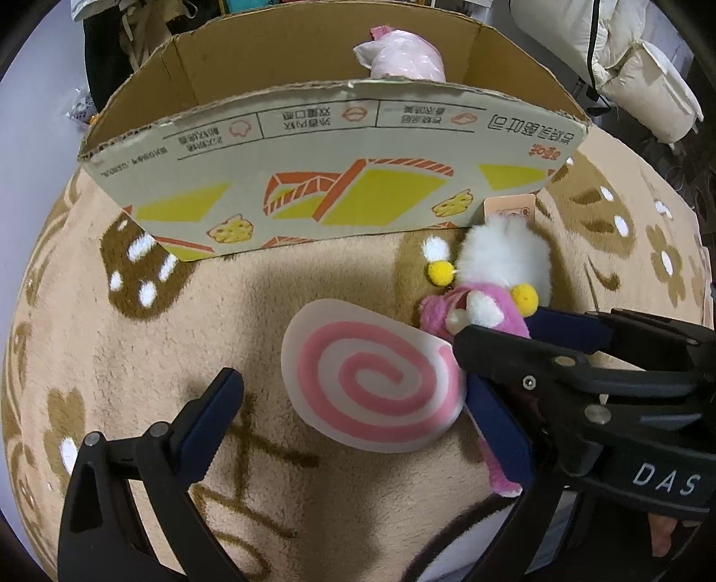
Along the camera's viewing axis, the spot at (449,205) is 14.9 centimeters out.
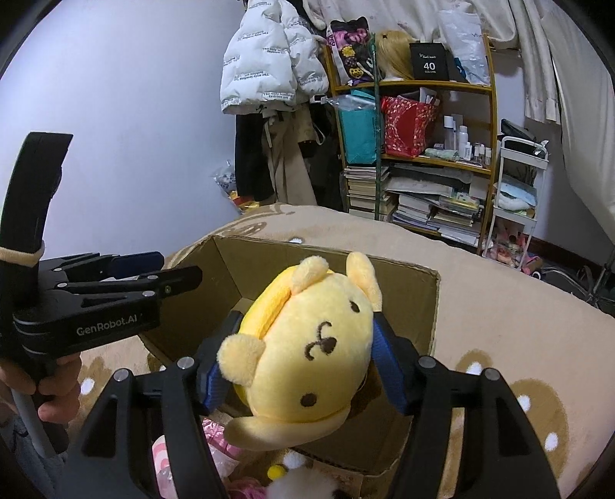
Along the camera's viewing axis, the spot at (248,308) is 30.8 centimeters out.
